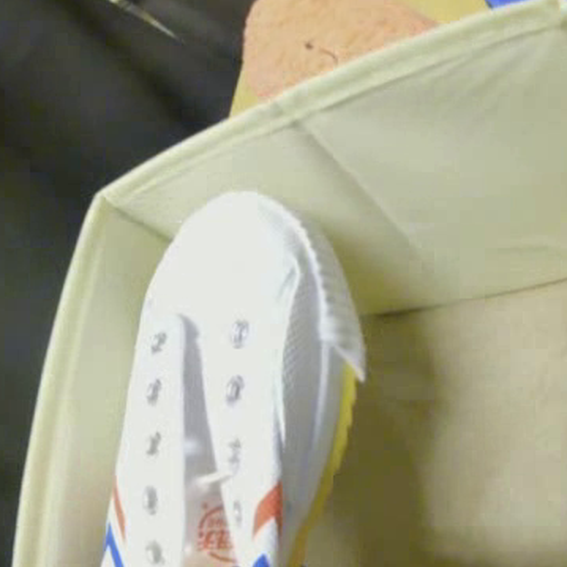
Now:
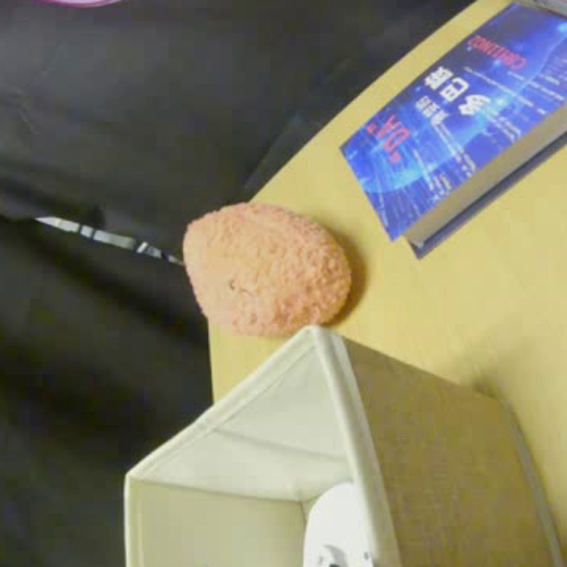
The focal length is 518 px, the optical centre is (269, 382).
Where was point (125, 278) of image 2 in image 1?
[145, 52]
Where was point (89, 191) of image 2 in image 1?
out of view
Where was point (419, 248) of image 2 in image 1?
hidden
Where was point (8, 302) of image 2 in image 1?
[6, 42]
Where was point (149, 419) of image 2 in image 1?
hidden
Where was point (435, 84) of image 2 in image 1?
out of view
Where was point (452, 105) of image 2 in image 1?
out of view
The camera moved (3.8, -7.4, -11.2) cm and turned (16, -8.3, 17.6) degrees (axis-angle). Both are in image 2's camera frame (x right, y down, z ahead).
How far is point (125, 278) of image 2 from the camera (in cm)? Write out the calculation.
Same point in image 1: (145, 52)
Lens distortion: too large to triangulate
Depth by eye ≈ 74.9 cm
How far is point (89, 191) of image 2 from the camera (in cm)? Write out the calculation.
Same point in image 1: out of view, so can't triangulate
Depth by eye ≈ 71.1 cm
